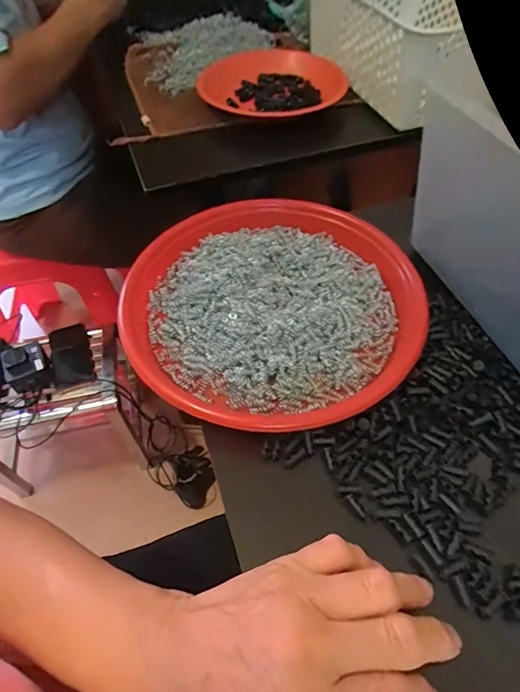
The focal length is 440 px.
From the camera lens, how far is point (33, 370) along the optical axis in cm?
83.2

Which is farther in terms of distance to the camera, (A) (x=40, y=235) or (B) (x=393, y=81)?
(A) (x=40, y=235)

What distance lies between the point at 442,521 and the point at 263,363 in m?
0.155

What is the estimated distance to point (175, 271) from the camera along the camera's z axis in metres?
0.397

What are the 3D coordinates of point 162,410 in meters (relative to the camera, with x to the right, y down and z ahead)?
(-0.252, 0.166, 1.133)

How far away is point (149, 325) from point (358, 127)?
443 millimetres

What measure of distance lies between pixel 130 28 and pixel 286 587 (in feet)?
2.965

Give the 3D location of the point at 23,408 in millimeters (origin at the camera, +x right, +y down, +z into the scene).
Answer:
(-442, 118, 822)

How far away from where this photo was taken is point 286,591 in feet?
0.675

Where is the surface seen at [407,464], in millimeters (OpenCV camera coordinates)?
(97, 78, 287)

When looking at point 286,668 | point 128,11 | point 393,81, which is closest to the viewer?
point 286,668

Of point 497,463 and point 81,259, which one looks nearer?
point 497,463

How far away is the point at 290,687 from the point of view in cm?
17.5

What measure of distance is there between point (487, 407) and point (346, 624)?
17.8 cm

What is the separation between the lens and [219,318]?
13.83 inches

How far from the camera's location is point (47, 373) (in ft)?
2.766

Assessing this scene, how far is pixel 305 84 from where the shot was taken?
2.031 feet

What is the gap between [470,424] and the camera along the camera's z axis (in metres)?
0.300

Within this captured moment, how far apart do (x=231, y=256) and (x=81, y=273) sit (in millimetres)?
625

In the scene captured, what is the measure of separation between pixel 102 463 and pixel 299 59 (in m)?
0.953

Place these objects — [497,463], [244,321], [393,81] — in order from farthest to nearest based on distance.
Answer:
[393,81], [244,321], [497,463]

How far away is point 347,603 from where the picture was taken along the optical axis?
0.671ft

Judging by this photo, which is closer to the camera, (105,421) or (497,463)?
(497,463)
